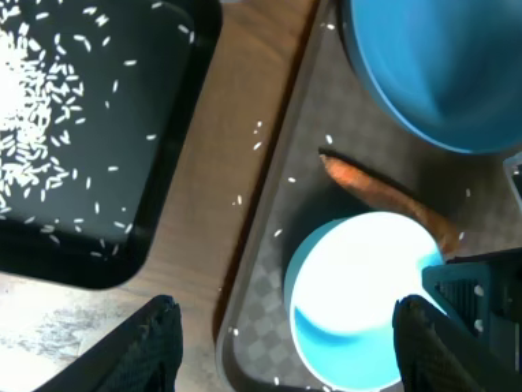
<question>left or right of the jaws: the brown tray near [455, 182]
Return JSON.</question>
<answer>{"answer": "right"}</answer>
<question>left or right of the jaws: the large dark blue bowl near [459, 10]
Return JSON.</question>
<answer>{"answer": "right"}</answer>
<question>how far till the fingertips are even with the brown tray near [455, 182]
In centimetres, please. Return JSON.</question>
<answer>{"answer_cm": 25.3}</answer>
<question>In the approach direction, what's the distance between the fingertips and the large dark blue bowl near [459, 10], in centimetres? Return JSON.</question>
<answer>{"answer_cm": 31.1}</answer>
